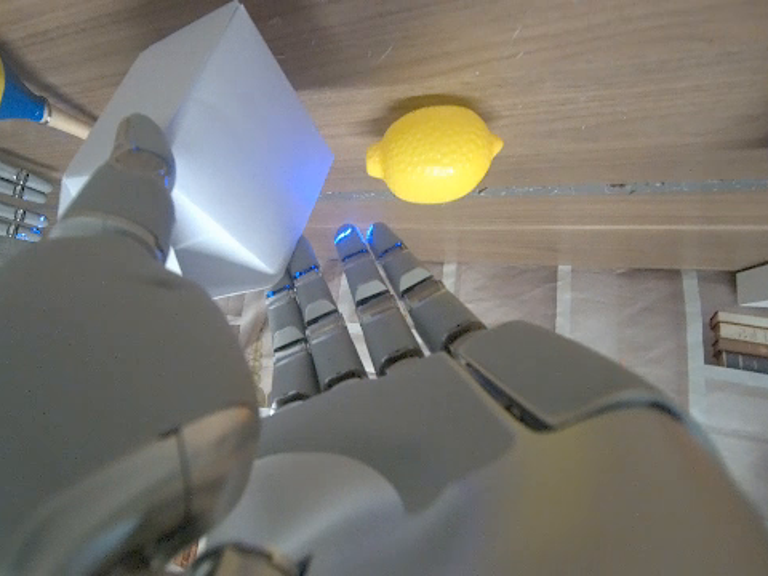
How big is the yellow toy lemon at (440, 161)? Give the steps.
Actual size ≈ 6.6 cm
Edge pixels: (397, 120), (472, 191)
Size in pixels = √((472 − 397)² + (191 − 120)²) = 103 px
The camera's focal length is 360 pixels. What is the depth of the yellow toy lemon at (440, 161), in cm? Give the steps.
Distance from the camera = focal length × actual size / size in pixels = 360 × 6.6 / 103 = 23.1 cm
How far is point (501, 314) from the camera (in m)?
0.563
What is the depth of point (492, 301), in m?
0.571
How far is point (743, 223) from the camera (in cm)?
35.5
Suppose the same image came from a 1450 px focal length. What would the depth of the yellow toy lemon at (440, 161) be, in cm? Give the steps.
Distance from the camera = focal length × actual size / size in pixels = 1450 × 6.6 / 103 = 92.9 cm
